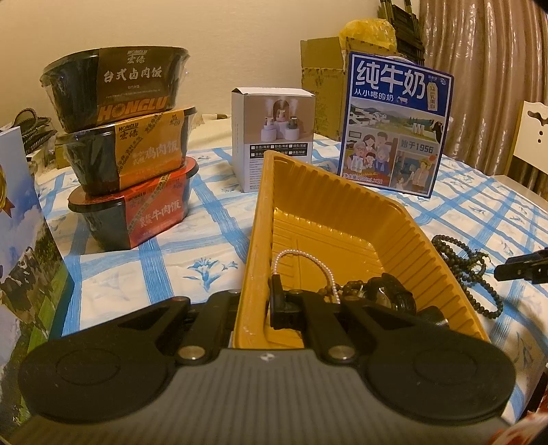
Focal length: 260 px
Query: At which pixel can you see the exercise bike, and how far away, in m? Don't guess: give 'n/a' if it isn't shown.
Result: n/a
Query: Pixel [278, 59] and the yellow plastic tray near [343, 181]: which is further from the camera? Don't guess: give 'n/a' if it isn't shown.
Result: Pixel [278, 59], it's more distant.
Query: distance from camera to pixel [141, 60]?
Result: 0.230 m or so.
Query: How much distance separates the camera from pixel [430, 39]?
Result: It's roughly 1.303 m from the lens.
